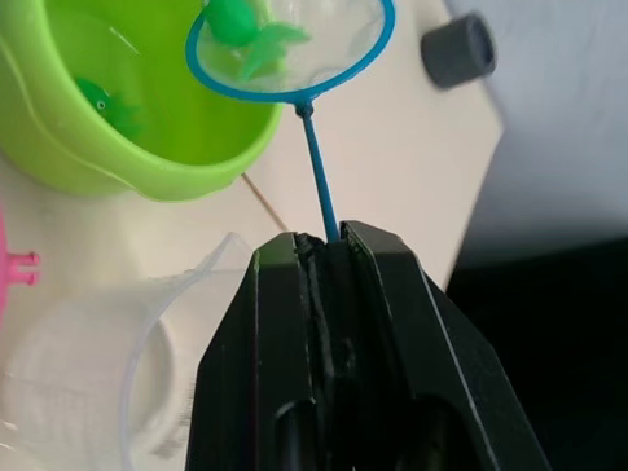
Query: What's the depth to the point at [426, 56] in centimetres?
Result: 51.6 cm
Query: Depth to the green fish near [245, 27], please. (in centimetres)
Result: 20.4 cm
Query: Please tell me whether the point at [157, 384] or the point at [324, 331] is farther from the camera.
Result: the point at [157, 384]
Query: Of the point at [392, 265] and the point at [31, 223], which sits deeper in the scene?
Result: the point at [31, 223]
Query: Compute the norm of the vector from the green fish near [245, 27] to the point at [249, 185]. (in centimetres)
Result: 12.1 cm
Query: How far back from the lens is the point at [264, 289] in centimetres?
Result: 6.8 cm
Query: How much distance separates the camera from the point at [249, 185] in centimetres?
Result: 31.2 cm
